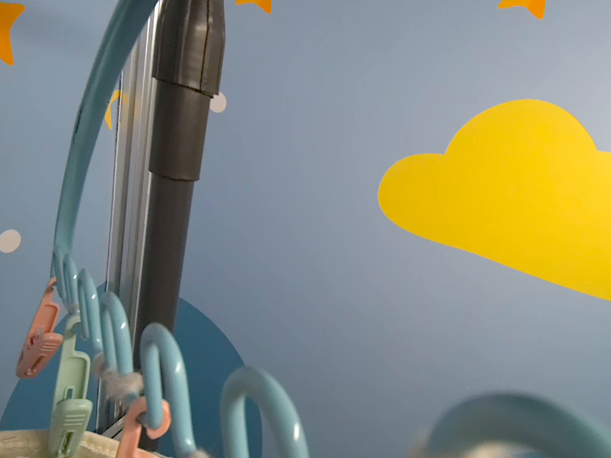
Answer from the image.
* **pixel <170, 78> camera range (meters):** 0.212
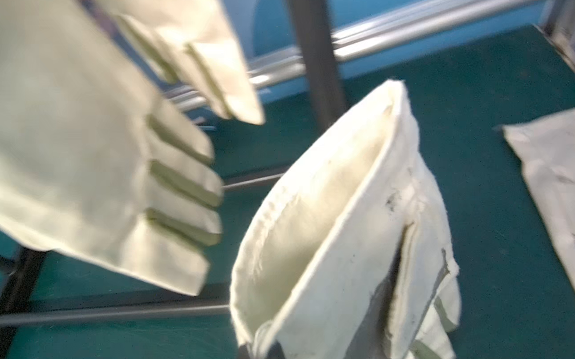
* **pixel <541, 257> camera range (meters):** 0.307
